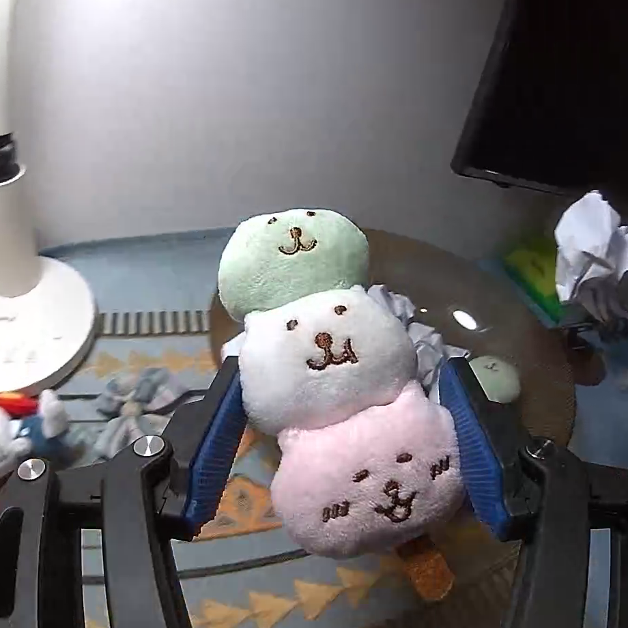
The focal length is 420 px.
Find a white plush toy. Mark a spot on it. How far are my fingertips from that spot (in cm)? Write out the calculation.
Where the fingertips would meet: at (342, 366), depth: about 13.1 cm
White plush toy: at (322, 357), depth: about 10.8 cm
Forward = object depth - fingertip depth = 10.8 - 13.1 = -2.3 cm
Right of the fingertips: about -0.5 cm
Down from the fingertips: about -0.9 cm
Distance = sqrt(forward^2 + right^2 + down^2) = sqrt((-2.3)^2 + (-0.5)^2 + (-0.9)^2) = 2.5 cm
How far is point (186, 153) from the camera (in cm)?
34.2
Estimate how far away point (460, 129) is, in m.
0.435
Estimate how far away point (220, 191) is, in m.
0.375
